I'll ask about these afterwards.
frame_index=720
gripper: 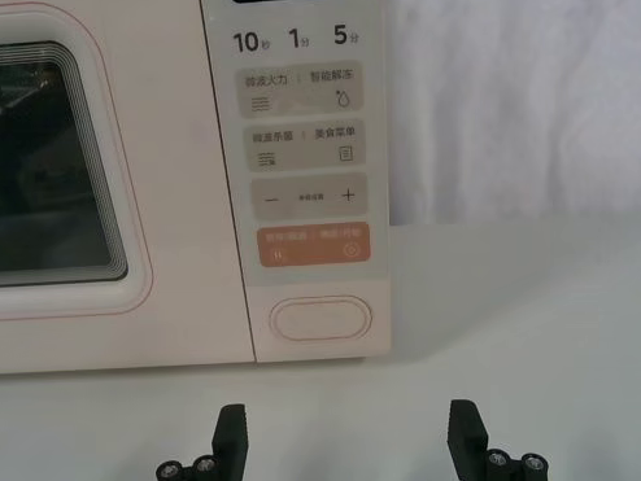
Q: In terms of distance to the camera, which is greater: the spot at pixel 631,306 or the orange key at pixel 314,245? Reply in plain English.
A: I'd go with the spot at pixel 631,306.
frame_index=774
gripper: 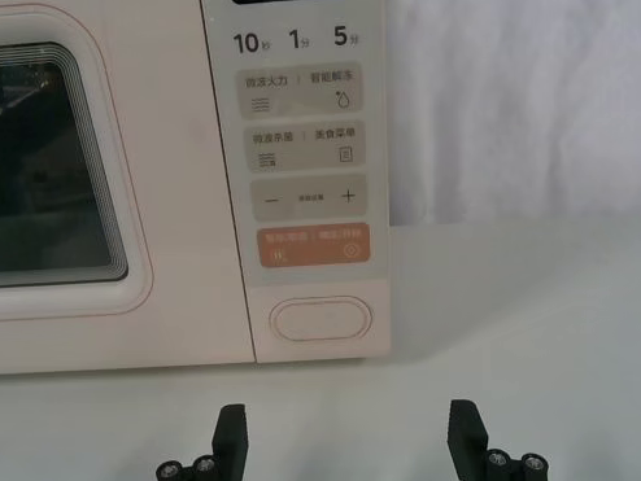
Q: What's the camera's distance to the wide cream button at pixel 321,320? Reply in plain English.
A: 292 mm from the camera.
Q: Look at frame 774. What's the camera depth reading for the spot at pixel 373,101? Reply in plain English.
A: I'd estimate 242 mm.
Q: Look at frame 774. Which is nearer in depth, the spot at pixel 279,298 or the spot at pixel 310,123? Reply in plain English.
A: The spot at pixel 310,123 is closer.
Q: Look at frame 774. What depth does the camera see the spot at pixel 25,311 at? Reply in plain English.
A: 295 mm from the camera.
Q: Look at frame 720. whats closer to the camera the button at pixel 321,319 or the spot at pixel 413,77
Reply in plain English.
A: The button at pixel 321,319 is closer.
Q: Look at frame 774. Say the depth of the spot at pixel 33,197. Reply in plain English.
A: I'd estimate 272 mm.
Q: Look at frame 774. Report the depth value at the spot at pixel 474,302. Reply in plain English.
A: Around 375 mm.
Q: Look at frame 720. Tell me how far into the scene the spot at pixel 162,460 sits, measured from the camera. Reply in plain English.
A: 257 mm or so.
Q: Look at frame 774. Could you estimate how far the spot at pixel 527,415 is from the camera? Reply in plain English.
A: I'd say 271 mm.
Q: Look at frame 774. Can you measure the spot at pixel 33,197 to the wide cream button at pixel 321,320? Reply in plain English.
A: Around 169 mm.
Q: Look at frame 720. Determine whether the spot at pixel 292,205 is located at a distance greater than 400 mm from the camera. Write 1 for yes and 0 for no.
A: 0
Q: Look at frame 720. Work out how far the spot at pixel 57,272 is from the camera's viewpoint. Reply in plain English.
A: Close to 289 mm.
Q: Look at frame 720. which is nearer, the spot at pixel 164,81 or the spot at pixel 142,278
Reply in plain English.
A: The spot at pixel 164,81 is closer.
